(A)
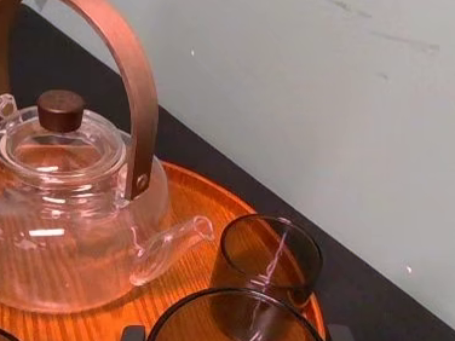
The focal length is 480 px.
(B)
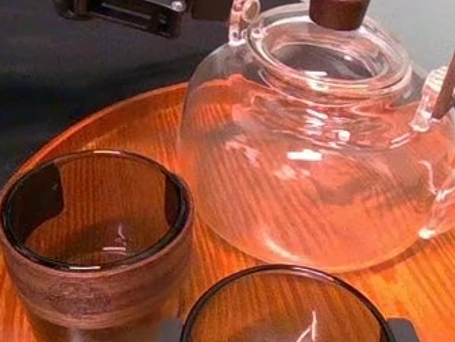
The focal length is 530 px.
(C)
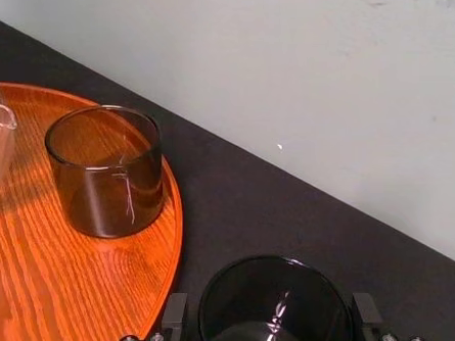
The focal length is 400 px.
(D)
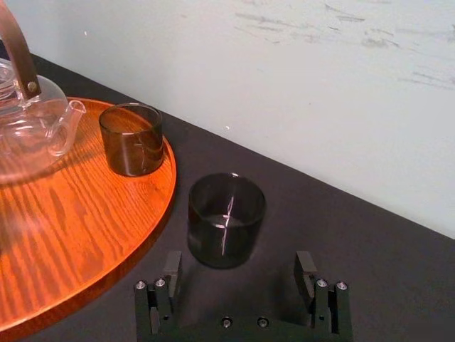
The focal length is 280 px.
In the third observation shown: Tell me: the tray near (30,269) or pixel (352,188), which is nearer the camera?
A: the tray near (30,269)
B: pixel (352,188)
A: the tray near (30,269)

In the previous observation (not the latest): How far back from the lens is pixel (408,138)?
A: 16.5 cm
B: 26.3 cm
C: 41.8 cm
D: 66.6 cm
B: 26.3 cm

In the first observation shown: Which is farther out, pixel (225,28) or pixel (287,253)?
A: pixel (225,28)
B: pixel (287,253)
A: pixel (225,28)

